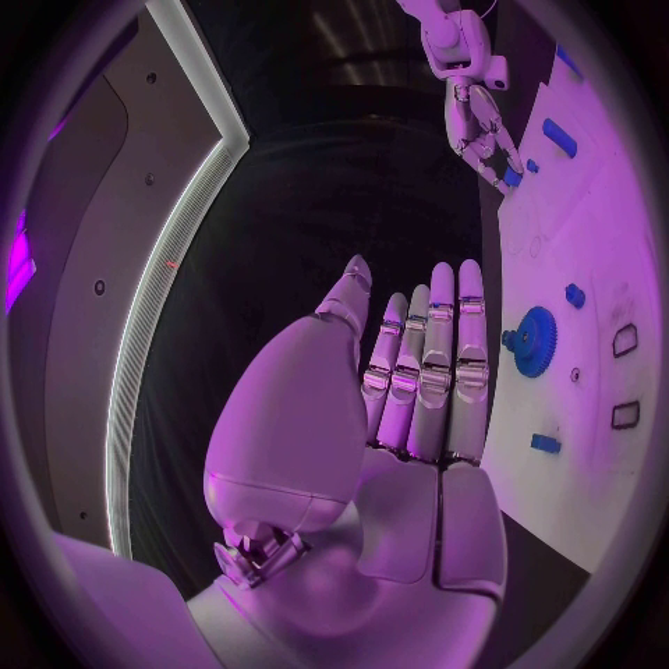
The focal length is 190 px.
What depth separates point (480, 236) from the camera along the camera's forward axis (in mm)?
488

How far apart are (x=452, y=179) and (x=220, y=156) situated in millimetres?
1612

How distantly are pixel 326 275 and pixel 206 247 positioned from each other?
2.945 feet

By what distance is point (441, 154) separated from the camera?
2.016 feet

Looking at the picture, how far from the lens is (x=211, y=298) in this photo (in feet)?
2.676

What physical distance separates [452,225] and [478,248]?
10.9 centimetres

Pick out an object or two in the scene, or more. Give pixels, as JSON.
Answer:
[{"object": "gear disc", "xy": [534, 339]}]

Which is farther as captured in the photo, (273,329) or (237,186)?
(237,186)

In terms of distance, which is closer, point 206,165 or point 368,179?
point 368,179

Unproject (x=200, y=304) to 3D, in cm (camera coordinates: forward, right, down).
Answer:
(84.2, -73.1, -13.0)

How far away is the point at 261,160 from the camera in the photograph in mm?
1049

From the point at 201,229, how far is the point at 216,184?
1.113 ft

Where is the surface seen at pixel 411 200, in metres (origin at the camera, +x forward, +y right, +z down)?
(0.598, 0.268, -0.396)

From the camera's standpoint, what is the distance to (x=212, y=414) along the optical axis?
25.40 inches

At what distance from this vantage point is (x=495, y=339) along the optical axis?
0.741ft

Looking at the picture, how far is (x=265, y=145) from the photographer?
1.117 m

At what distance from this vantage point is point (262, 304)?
688 mm

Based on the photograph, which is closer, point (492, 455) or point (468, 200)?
point (492, 455)
